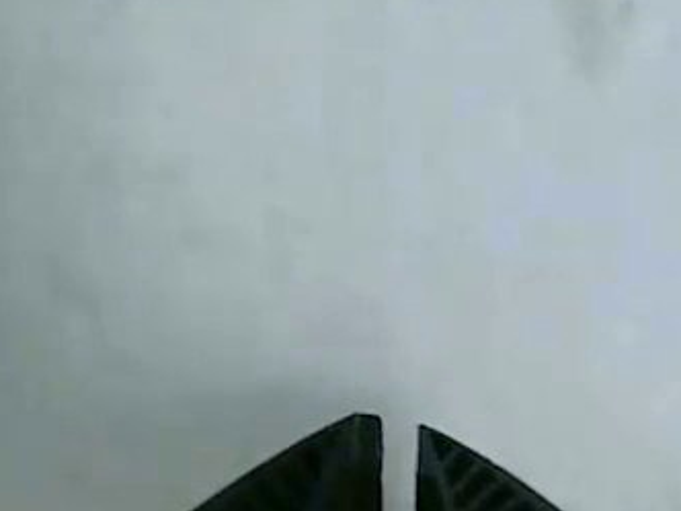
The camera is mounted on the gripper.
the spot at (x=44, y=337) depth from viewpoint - 147 mm
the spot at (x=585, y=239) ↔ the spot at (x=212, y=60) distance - 65 mm
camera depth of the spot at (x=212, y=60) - 150 mm
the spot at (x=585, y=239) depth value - 137 mm
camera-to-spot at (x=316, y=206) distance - 144 mm
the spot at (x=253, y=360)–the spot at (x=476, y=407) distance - 34 mm
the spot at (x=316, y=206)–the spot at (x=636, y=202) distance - 49 mm
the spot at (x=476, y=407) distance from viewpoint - 135 mm
